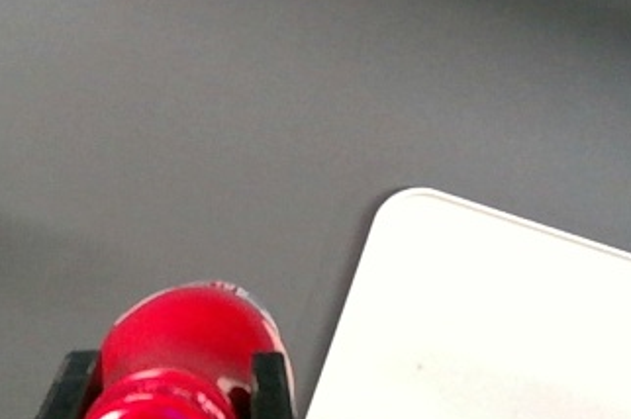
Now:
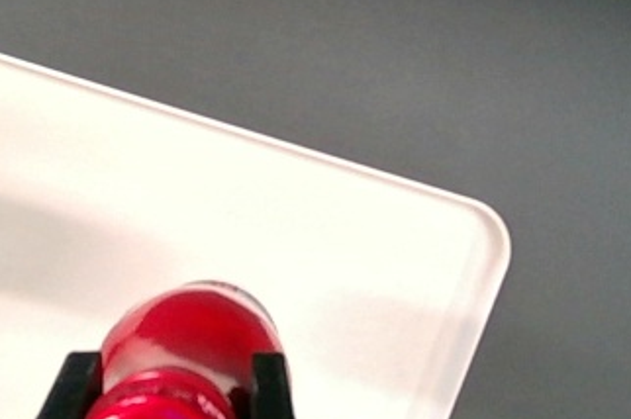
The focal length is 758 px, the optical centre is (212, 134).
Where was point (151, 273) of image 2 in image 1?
[566, 376]
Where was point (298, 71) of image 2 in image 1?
out of view
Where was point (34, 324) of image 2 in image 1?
[466, 416]
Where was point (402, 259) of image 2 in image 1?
out of view
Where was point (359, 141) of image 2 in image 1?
out of view
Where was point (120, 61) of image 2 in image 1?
[550, 204]
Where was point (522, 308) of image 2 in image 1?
out of view
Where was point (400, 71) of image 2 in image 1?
out of view
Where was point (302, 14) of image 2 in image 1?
out of view
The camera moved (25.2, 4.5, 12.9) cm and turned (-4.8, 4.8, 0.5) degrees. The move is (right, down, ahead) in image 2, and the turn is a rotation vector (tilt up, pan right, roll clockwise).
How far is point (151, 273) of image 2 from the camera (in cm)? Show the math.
Same point in image 1: (566, 376)
Lens distortion: small
Without the rotation = (566, 376) rotated by (4.8, -4.8, -0.5) degrees = (486, 298)
Parallax in x = 486 - 151 = 335 px
Pixels from centre = 486 - 212 = 274 px
Depth = (focal length · move right - pixels from centre · move ahead) / parallax = (758 · 25.2 - 274 · 12.9) / 335 = (19101.6 - 3534.6) / 335 = 15567 / 335 = 46.5 cm
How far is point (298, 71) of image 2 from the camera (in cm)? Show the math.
Same point in image 1: out of view, so can't triangulate
Depth ≈ 44.4 cm
